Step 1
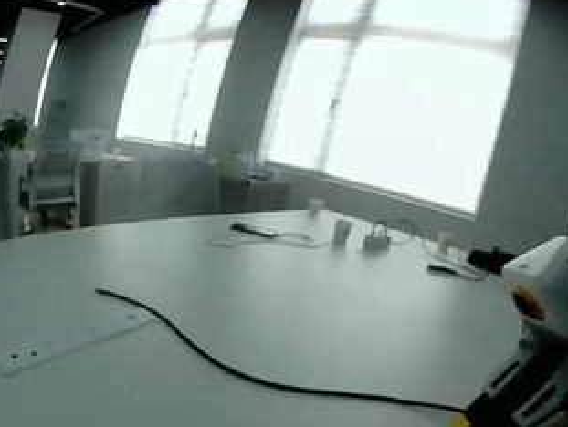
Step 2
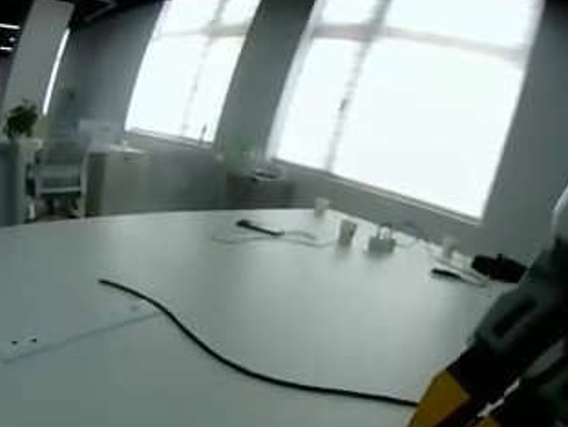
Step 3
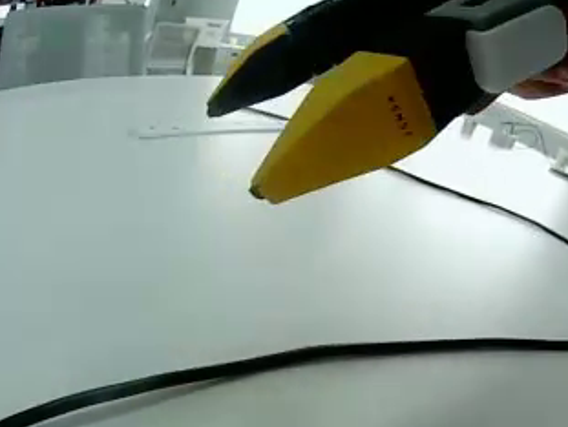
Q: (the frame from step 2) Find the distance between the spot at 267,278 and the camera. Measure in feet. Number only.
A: 3.0
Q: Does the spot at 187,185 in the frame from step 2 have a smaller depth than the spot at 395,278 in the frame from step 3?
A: Nope.
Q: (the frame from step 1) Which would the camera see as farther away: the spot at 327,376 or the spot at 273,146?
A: spot at 273,146
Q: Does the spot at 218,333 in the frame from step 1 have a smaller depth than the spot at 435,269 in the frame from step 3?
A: Nope.
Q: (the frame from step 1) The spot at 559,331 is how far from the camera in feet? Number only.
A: 0.6
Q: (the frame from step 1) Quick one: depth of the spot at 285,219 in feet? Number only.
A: 5.7
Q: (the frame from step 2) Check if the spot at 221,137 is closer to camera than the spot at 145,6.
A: Yep.
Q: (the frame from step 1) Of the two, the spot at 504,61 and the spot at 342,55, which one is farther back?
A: spot at 342,55
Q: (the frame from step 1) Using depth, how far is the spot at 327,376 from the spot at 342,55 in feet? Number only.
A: 9.1
